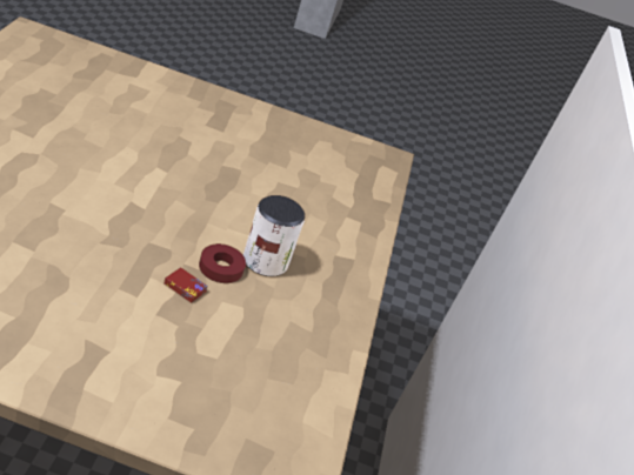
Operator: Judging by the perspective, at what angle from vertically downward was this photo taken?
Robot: About 53 degrees
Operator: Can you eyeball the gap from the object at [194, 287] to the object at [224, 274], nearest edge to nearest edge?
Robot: About 1.0 in
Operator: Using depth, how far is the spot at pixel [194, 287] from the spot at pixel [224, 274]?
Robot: About 2.1 in
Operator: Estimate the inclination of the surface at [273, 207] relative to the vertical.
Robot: About 90 degrees
